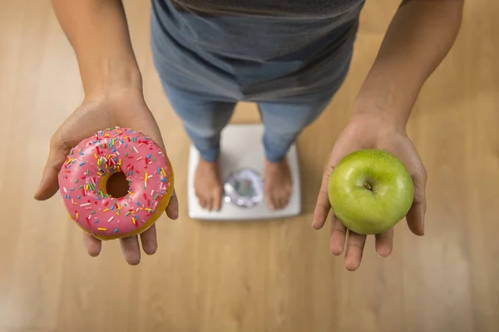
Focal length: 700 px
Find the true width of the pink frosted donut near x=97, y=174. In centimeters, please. 10.4
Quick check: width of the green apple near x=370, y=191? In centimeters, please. 7.6
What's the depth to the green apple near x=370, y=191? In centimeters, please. 64.1
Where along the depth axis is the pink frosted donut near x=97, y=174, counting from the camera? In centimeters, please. 66.0
